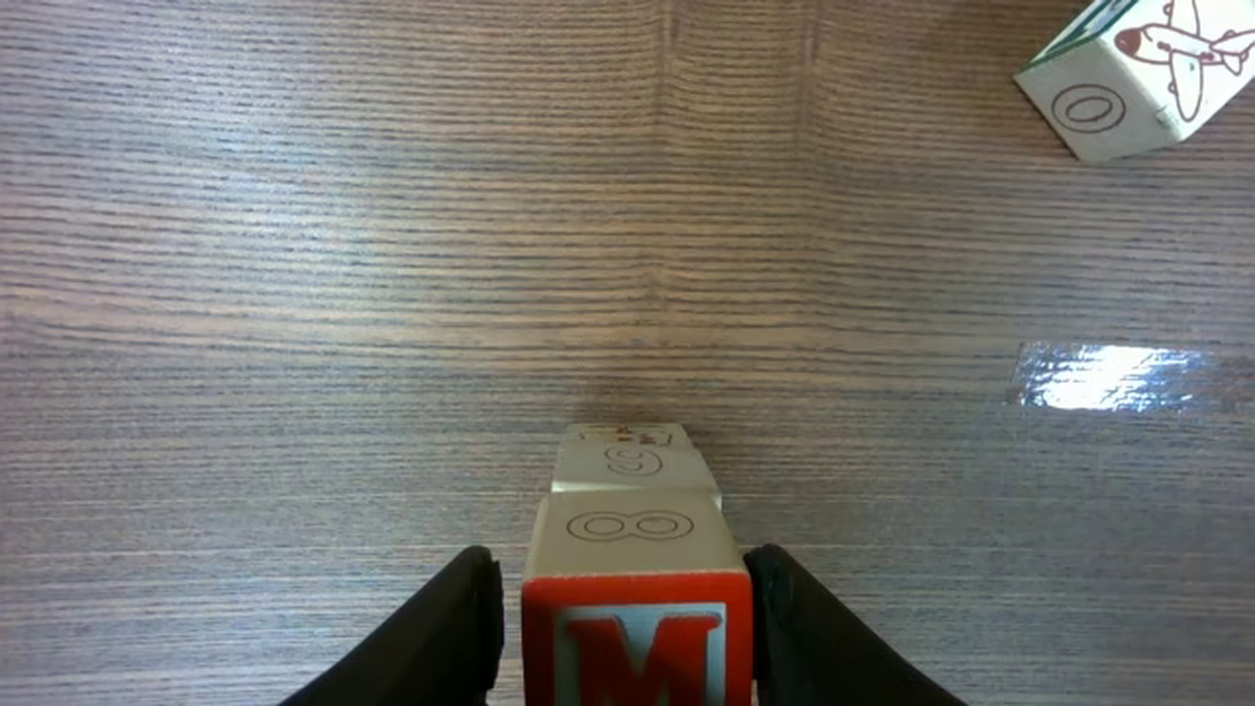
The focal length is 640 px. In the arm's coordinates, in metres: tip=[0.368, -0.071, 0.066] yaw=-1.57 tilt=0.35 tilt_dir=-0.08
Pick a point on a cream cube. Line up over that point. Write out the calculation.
Cream cube: at (1144, 67)
Going straight down, the gripper lands at: (622, 580)
Offset right in the picture: about 0.110 m
Offset up in the picture: about 0.091 m
Picture right, in the arm's axes = (cos(yaw), sin(yaw)) = (cos(-1.57), sin(-1.57)) = (0.001, -1.000)
Picture up, in the arm's axes = (-sin(yaw), cos(yaw)) = (1.000, 0.001)
Move = offset right * picture right + offset up * picture up = 0.110 * (0.001, -1.000) + 0.091 * (1.000, 0.001) = (0.091, -0.110) m
Target = tip + move = (0.368, -0.071) + (0.091, -0.110) = (0.459, -0.181) m
Distance to move = sqrt(0.091^2 + (-0.110)^2) = 0.143 m
Lined up before moving (within 0.02 m)? 0.143 >= 0.02, so no
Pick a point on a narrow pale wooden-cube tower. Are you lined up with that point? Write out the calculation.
Narrow pale wooden-cube tower: at (638, 595)
Going straight down, the gripper lands at: (622, 580)
Offset right in the picture: about 0.002 m
Offset up in the picture: about 0.005 m, after correcting for the viewing angle (in raw pixels, the point is below the landing spot)
Picture right, in the arm's axes = (cos(yaw), sin(yaw)) = (cos(-1.57), sin(-1.57)) = (0.001, -1.000)
Picture up, in the arm's axes = (-sin(yaw), cos(yaw)) = (1.000, 0.001)
Move = offset right * picture right + offset up * picture up = 0.002 * (0.001, -1.000) + 0.005 * (1.000, 0.001) = (0.005, -0.002) m
Target = tip + move = (0.368, -0.071) + (0.005, -0.002) = (0.373, -0.073) m
Distance to move = sqrt(0.005^2 + (-0.002)^2) = 0.005 m
Lined up (within 0.02 m)? 0.005 < 0.02, so yes
